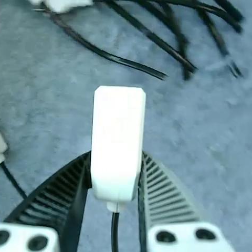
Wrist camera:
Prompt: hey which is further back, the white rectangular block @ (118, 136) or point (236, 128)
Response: That's point (236, 128).

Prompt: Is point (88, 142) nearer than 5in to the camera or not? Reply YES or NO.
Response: NO

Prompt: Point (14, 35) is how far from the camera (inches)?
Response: About 9.0in.

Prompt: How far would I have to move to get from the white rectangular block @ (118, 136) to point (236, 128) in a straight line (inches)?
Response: My estimate is 6.1in.

